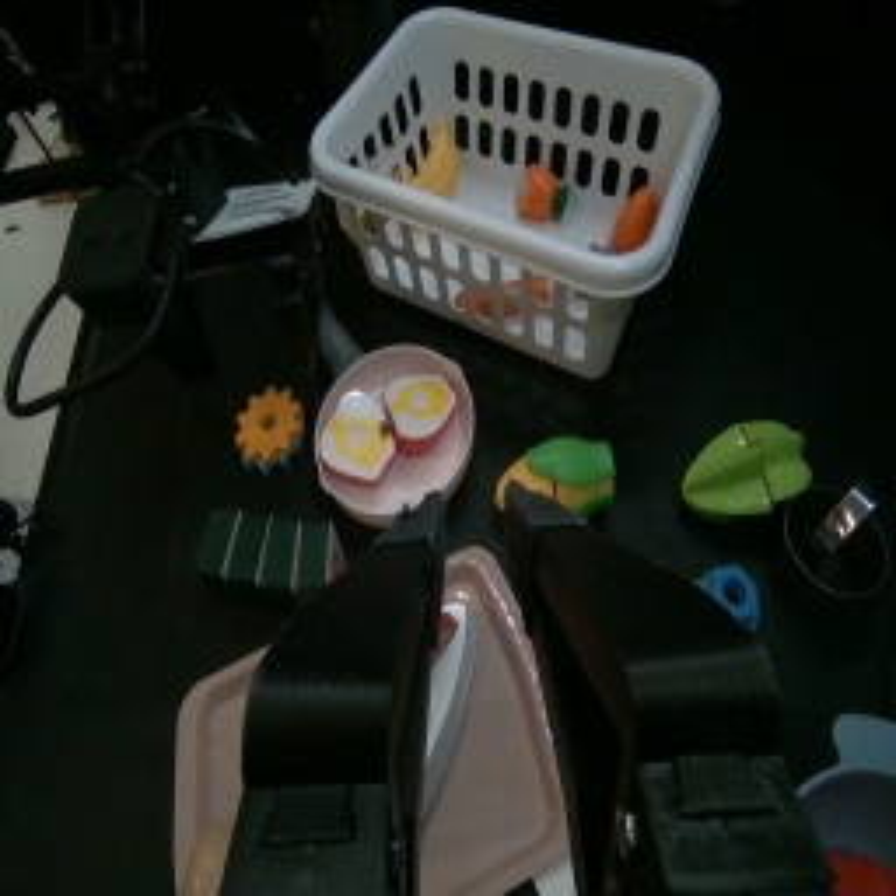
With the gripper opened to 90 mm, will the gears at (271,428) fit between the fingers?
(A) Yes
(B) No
(A)
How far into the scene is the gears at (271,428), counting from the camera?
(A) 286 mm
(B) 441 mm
(B)
